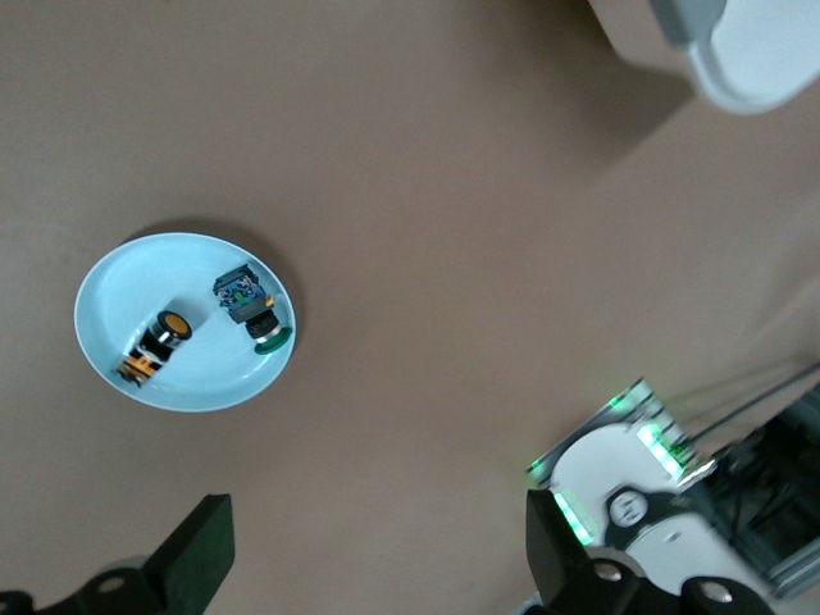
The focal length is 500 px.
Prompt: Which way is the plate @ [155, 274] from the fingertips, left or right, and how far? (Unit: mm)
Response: Around 219 millimetres left.

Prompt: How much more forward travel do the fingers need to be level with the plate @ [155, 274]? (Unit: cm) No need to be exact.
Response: The plate @ [155, 274]: 28 centimetres.

